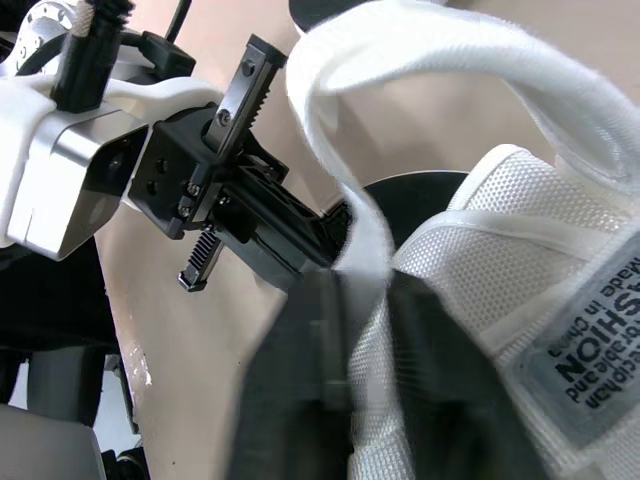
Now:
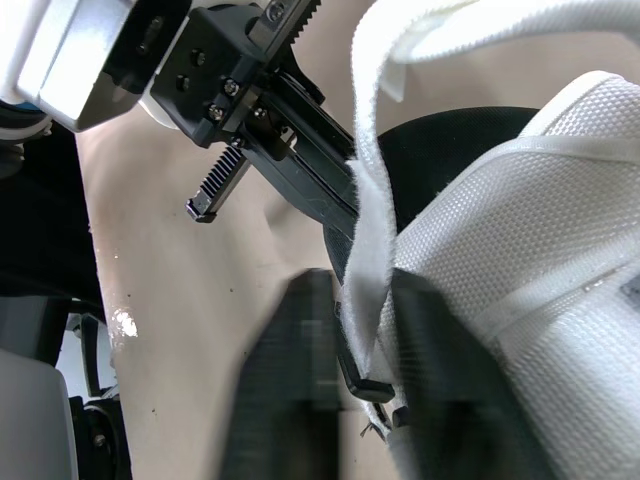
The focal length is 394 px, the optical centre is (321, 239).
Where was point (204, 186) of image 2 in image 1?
[191, 260]
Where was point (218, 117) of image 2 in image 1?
[186, 213]
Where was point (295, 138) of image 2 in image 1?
[256, 222]
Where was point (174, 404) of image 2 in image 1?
[190, 456]
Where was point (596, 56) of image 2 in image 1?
[525, 109]
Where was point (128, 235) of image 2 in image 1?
[139, 297]
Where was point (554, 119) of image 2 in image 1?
[472, 193]
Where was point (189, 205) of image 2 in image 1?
[181, 277]
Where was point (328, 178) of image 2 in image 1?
[287, 255]
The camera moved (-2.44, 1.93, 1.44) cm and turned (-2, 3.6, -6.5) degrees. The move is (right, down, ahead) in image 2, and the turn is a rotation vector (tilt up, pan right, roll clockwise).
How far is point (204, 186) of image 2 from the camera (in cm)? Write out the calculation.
Same point in image 1: (191, 260)
Lens distortion: small
Without the rotation = (191, 260) rotated by (2, -3.6, 6.5) degrees = (162, 230)
Disparity in y = 230 - 186 = 44 px
Pixels from centre = 230 - 239 = -9 px
Depth = (focal length * move down - pixels from centre * move ahead) / disparity = (394 * 1.93 - (-9) * 1.44) / 44 = (760.42 - (-12.96)) / 44 = 773.38 / 44 = 17.6 cm
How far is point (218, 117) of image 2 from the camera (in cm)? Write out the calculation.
Same point in image 1: (186, 213)
Lens distortion: small
Without the rotation = (186, 213) rotated by (2, -3.6, 6.5) degrees = (162, 181)
Disparity in y = 181 - 117 = 64 px
Pixels from centre = 181 - 239 = -58 px
Depth = (focal length * move down - pixels from centre * move ahead) / disparity = (394 * 1.93 - (-58) * 1.44) / 64 = (760.42 - (-83.52)) / 64 = 843.94 / 64 = 13.2 cm
